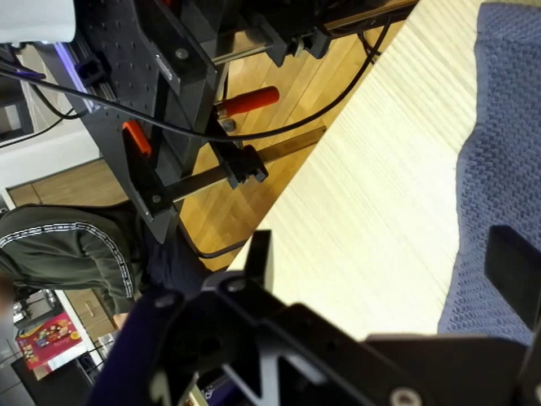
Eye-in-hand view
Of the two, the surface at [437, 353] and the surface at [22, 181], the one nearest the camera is the surface at [437, 353].
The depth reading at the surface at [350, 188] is 0.38 metres.
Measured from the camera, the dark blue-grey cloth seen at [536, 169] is 0.20 metres away.
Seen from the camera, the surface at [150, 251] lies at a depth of 1.62 metres.
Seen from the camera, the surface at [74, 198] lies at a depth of 3.46 metres.
